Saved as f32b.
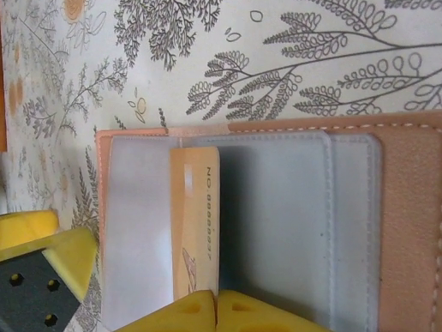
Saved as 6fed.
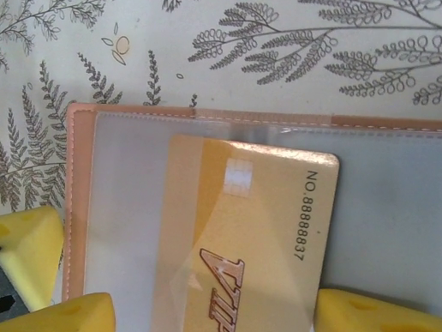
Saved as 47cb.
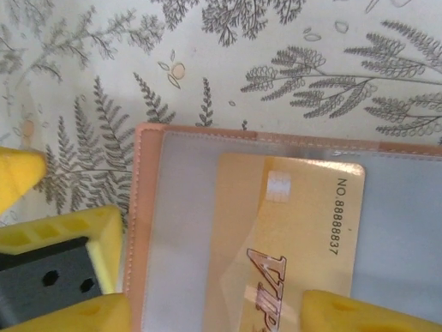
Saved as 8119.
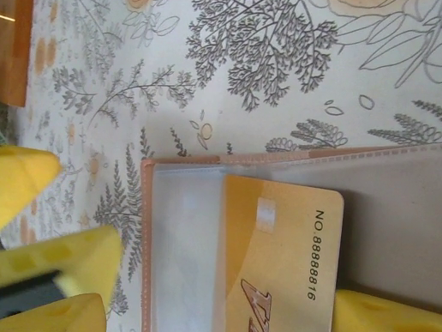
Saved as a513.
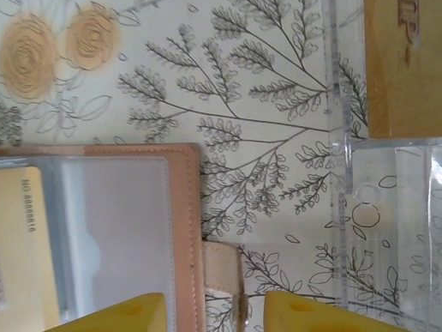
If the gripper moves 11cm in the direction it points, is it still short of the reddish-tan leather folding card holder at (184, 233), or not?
No
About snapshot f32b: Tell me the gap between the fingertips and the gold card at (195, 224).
2.4cm
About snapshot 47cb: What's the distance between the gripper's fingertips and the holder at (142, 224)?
7.4cm
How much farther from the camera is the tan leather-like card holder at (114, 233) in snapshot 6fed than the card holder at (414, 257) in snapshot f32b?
6.9cm
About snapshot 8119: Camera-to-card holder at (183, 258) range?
15.3cm
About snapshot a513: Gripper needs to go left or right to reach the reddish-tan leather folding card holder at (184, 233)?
Left
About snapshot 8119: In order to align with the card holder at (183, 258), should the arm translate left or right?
Left
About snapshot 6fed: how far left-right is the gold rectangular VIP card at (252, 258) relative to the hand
Right by 1.1cm
